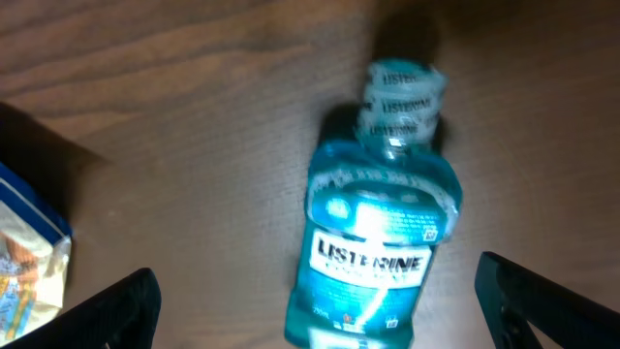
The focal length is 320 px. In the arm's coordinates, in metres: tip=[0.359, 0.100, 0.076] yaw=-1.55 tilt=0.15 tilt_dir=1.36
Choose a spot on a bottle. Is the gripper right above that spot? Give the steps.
Bottle: at (384, 194)
Where the gripper would land: (323, 208)
Offset right in the image ≈ 0.025 m
Offset up in the image ≈ 0.009 m
Image right, in the arm's axes = (cos(yaw), sin(yaw)) = (cos(-1.55), sin(-1.55)) = (0.021, -1.000)
Image up, in the arm's axes = (-sin(yaw), cos(yaw)) = (1.000, 0.021)
Move = offset right × image right + offset up × image up = 0.025 × (0.021, -1.000) + 0.009 × (1.000, 0.021) = (0.010, -0.025) m
Target = tip + move = (0.359, 0.100) + (0.010, -0.025) = (0.369, 0.075) m
Length of the move = √(0.010² + (-0.025)²) = 0.027 m
Lined up (within 0.02 m)? 0.027 ≥ 0.02, so no
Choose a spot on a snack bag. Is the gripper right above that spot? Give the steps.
Snack bag: at (35, 232)
Where the gripper would land: (323, 208)
Offset right in the image ≈ -0.148 m
Offset up in the image ≈ -0.022 m
Image right, in the arm's axes = (cos(yaw), sin(yaw)) = (cos(-1.55), sin(-1.55)) = (0.021, -1.000)
Image up, in the arm's axes = (-sin(yaw), cos(yaw)) = (1.000, 0.021)
Move = offset right × image right + offset up × image up = -0.148 × (0.021, -1.000) + (-0.022) × (1.000, 0.021) = (-0.025, 0.148) m
Target = tip + move = (0.359, 0.100) + (-0.025, 0.148) = (0.334, 0.248) m
Length of the move = √((-0.025)² + 0.148²) = 0.150 m
Lined up (within 0.02 m)? 0.150 ≥ 0.02, so no
